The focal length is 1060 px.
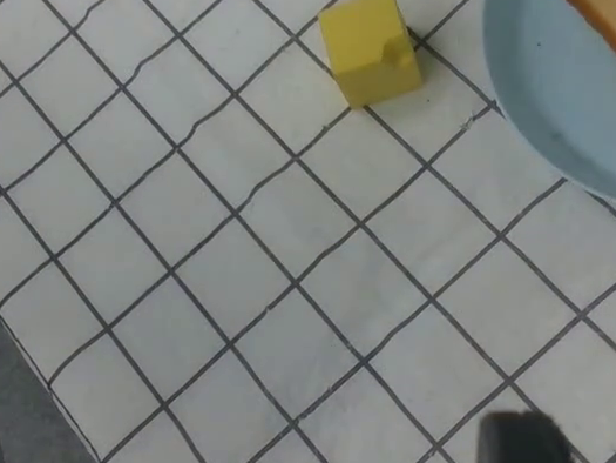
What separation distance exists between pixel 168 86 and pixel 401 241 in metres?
0.15

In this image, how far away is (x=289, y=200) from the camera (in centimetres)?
49.0

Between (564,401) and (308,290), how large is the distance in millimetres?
119

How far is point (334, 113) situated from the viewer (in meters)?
0.50

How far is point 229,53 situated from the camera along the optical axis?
0.53m

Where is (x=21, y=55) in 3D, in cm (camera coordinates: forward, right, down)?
(56.1, -15.1, -9.3)

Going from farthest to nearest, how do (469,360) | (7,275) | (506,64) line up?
(7,275)
(506,64)
(469,360)

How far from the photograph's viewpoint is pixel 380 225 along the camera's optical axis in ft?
1.55

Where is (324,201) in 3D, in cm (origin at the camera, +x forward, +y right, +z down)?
(48.4, 0.7, -1.4)

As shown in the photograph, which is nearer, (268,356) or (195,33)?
(268,356)

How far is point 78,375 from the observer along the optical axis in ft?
1.61

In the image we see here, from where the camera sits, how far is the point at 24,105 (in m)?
0.55

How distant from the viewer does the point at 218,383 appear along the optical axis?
469 millimetres

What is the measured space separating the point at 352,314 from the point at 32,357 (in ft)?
0.51

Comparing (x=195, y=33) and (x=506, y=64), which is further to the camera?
(x=195, y=33)

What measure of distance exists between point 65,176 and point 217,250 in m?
0.09

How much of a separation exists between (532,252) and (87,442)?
8.44 inches

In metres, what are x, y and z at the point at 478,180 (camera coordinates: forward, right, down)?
(0.467, 0.074, -0.022)

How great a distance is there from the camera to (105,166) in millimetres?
524

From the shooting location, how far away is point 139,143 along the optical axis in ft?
1.72

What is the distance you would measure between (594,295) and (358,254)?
10.2 centimetres

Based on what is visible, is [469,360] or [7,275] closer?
[469,360]

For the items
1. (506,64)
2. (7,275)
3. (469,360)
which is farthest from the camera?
(7,275)
